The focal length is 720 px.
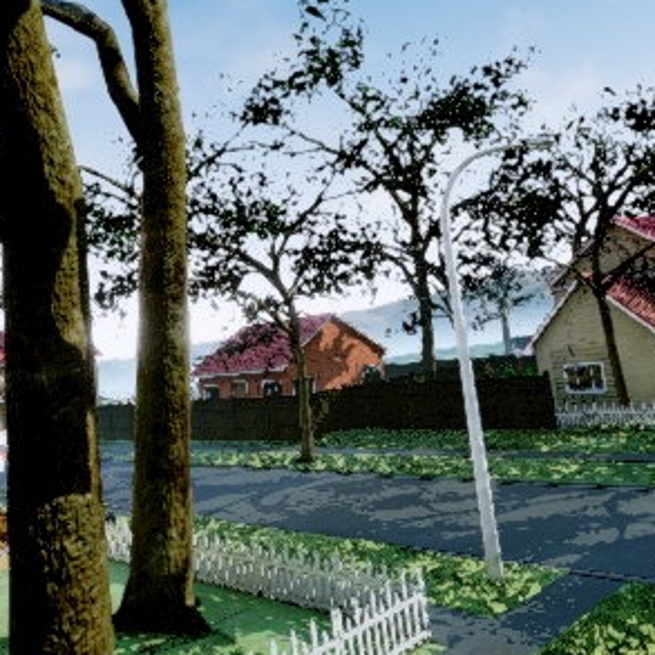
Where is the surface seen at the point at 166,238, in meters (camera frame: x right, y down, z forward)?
(-3.17, -1.84, 14.02)

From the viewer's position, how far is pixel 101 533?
5331 mm

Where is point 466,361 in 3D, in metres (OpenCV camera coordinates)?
(2.79, 0.58, 14.52)

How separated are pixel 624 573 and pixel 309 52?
99.5 feet

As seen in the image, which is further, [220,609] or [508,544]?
[508,544]

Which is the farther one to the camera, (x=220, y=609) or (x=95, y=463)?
(x=220, y=609)

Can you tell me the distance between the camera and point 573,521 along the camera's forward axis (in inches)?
718

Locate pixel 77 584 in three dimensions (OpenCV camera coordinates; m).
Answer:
(-1.68, 1.68, 5.04)

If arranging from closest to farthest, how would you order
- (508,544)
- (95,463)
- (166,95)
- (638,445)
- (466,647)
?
(95,463), (466,647), (166,95), (508,544), (638,445)

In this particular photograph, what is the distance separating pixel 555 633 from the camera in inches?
474

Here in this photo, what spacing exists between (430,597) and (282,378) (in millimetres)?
34847

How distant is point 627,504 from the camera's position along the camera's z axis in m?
19.3

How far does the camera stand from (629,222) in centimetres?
3733

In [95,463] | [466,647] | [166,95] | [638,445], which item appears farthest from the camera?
[638,445]

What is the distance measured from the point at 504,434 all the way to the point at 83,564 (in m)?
28.1

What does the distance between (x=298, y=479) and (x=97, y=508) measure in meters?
23.8

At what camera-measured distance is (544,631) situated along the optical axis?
12.2 metres

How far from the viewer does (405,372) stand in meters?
62.5

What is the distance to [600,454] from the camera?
2543cm

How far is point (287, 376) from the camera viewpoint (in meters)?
48.4

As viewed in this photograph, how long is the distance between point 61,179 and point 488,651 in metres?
9.90

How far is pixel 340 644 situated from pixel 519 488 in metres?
13.0

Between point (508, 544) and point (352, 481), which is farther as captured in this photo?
point (352, 481)
